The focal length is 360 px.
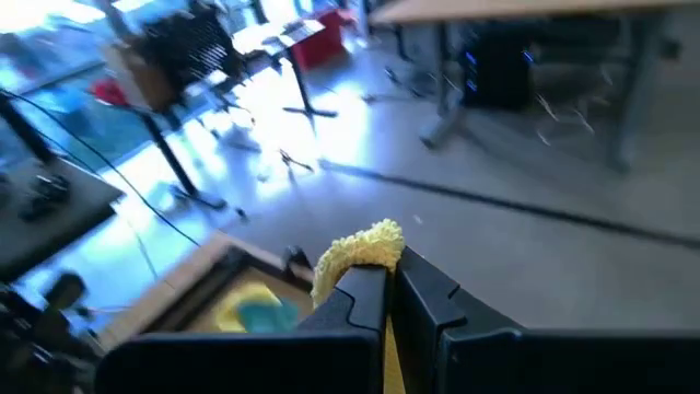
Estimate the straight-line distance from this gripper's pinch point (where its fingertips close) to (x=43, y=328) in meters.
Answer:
0.46

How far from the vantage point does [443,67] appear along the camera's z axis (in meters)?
2.75

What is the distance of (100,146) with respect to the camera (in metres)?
3.06

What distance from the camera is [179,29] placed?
195.6cm

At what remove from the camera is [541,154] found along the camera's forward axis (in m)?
2.27

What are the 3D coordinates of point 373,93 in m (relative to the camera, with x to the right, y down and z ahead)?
(0.157, -1.057, 3.580)

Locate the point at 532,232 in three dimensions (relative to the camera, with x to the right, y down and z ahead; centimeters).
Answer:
(88.2, 17.2, 179.4)

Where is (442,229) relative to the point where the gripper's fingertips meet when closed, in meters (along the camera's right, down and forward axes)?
(0.450, 0.149, 1.831)

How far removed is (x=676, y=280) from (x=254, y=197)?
234.9 centimetres

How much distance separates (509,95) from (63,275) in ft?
9.42

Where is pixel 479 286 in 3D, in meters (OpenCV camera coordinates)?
(0.551, 0.397, 1.608)

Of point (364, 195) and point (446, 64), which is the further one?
point (446, 64)

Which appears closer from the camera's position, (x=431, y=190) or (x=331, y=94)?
(x=431, y=190)

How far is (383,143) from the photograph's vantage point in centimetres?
278.9

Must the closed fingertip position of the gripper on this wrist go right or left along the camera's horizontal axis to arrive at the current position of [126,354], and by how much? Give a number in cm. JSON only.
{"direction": "left", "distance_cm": 3.3}

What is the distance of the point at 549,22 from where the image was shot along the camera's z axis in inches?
89.40

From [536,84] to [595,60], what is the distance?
2.123ft

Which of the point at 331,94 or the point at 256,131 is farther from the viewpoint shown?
the point at 331,94

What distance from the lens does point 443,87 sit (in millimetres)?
2840

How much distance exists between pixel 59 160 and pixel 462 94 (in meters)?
2.74

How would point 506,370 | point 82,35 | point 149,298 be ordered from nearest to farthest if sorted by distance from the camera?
1. point 506,370
2. point 149,298
3. point 82,35

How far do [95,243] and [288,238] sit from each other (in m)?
1.45

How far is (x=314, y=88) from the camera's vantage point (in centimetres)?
406.0

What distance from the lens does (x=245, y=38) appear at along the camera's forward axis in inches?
113.65

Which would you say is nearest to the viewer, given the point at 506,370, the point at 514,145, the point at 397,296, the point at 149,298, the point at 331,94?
the point at 506,370

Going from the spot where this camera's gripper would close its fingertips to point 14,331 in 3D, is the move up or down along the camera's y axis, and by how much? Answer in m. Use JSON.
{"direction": "down", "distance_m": 0.120}

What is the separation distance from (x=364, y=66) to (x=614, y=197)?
3.15m
